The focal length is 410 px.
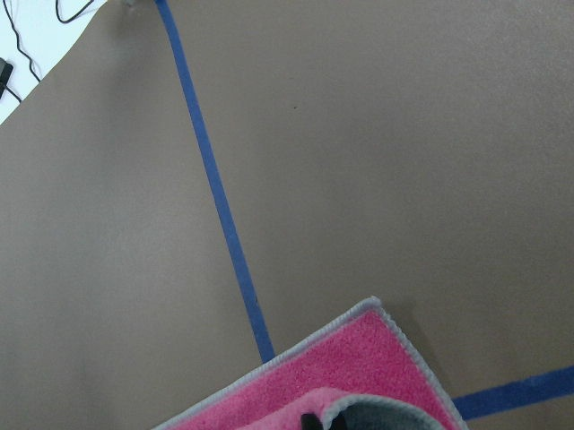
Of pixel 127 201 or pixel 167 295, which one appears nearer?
pixel 167 295

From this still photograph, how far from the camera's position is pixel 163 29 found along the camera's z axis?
1.141 feet

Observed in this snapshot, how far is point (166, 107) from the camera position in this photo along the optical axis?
1.083 feet

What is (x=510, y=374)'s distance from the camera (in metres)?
0.180

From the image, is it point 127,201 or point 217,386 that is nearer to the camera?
point 217,386

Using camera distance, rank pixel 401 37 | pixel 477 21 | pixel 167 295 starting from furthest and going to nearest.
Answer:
pixel 167 295 > pixel 401 37 > pixel 477 21

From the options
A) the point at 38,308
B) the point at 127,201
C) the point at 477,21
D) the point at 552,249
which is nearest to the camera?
the point at 552,249

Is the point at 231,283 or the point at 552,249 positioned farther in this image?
the point at 231,283

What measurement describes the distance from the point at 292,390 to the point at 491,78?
0.638 feet

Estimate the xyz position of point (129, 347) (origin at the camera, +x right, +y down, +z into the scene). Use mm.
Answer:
(-118, 100, 309)

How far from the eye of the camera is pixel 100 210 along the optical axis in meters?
0.354

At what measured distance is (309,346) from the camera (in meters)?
0.231

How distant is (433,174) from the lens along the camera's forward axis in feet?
0.696

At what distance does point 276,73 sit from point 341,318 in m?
0.164

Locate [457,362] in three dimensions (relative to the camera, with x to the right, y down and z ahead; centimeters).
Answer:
(7.9, 6.9, 19.2)

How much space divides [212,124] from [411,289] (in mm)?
182

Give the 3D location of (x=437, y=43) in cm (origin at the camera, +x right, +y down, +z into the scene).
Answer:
(8.1, -9.1, 22.2)

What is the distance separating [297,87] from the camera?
266 mm

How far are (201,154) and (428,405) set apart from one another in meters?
0.214

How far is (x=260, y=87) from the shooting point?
28.2 centimetres

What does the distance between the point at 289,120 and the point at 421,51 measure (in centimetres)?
8.7

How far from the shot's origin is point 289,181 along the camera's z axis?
0.258 m

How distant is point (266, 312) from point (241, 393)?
51 mm
